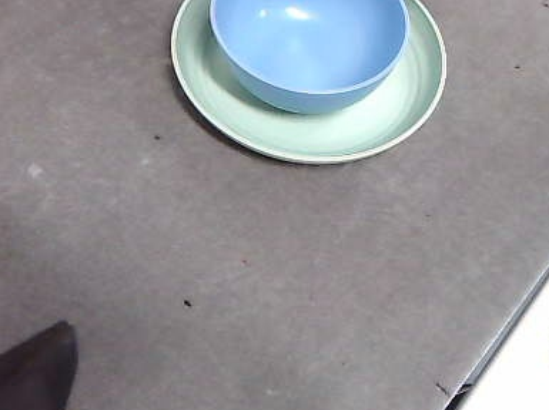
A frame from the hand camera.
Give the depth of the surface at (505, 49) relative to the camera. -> It's about 51.1 centimetres away.
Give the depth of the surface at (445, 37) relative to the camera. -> It's about 51.4 centimetres away.
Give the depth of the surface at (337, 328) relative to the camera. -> It's about 39.3 centimetres away.
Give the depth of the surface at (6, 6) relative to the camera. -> It's about 49.9 centimetres away.
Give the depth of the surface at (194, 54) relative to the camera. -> It's about 46.9 centimetres away.
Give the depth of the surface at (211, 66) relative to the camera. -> It's about 47.3 centimetres away.
